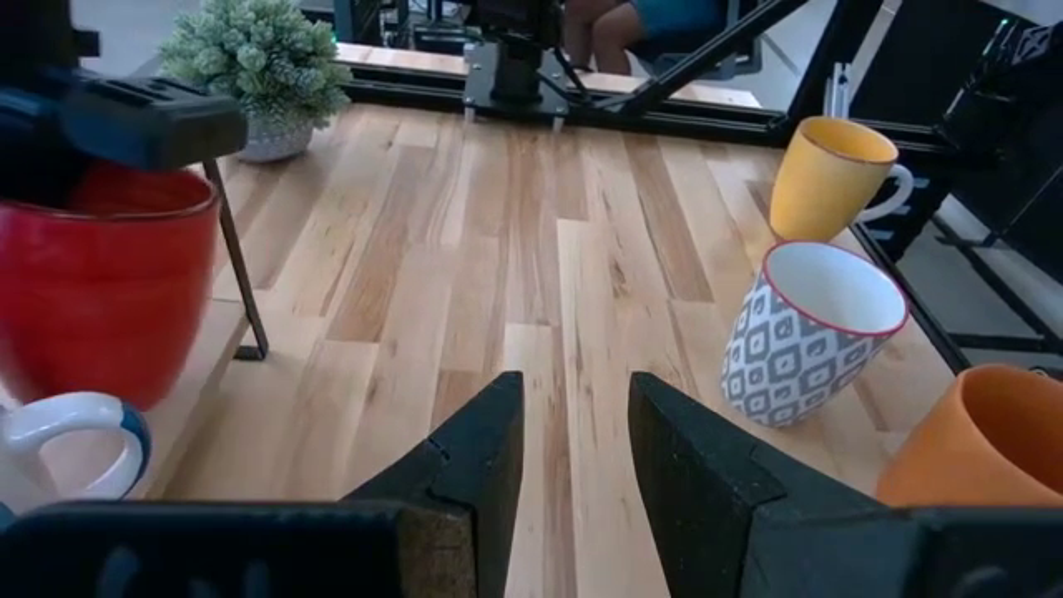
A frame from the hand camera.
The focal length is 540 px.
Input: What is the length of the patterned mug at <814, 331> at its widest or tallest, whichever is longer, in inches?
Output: 5.0 inches
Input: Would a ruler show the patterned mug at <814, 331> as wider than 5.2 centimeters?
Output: yes
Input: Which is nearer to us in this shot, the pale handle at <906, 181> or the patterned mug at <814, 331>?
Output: the patterned mug
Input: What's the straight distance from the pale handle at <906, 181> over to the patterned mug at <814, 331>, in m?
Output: 0.311 meters
